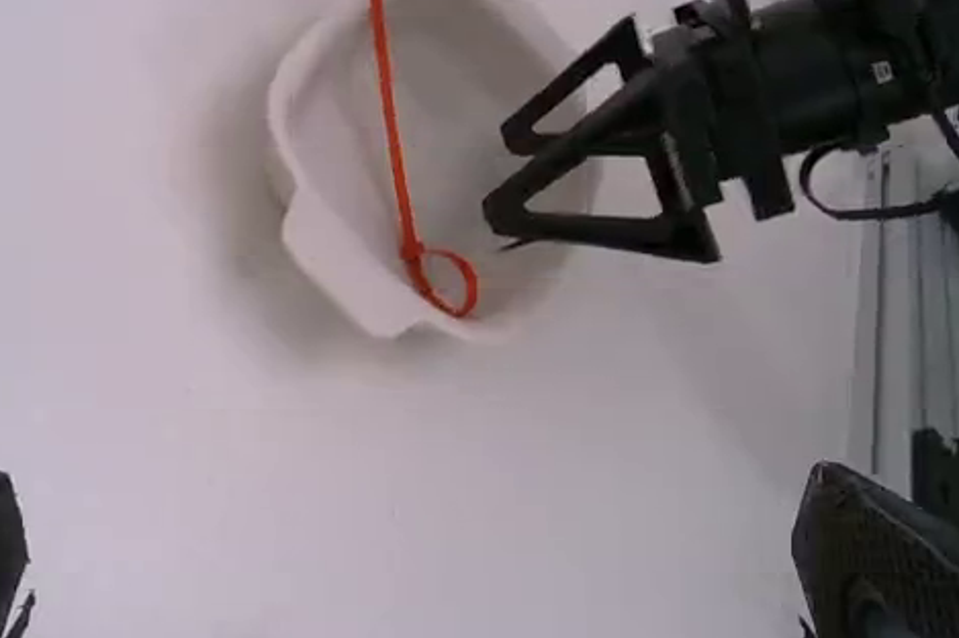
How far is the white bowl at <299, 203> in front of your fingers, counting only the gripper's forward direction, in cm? 18.3 cm
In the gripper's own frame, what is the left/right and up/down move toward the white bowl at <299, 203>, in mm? left: 38 mm / down: 45 mm
